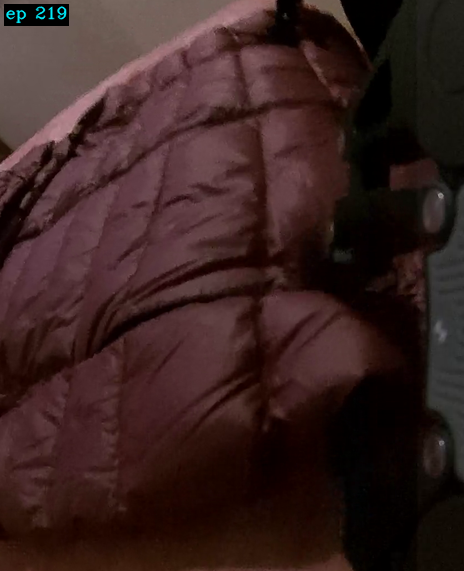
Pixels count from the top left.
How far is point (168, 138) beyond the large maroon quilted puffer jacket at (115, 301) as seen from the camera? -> 9.4 cm
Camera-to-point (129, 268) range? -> 18.9 cm
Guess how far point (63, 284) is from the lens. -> 22.1 cm
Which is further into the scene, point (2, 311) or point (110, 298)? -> Point (2, 311)
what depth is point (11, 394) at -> 22.6 cm
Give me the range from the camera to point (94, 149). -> 38.9 cm
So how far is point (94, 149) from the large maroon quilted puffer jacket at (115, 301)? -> 27.0 cm
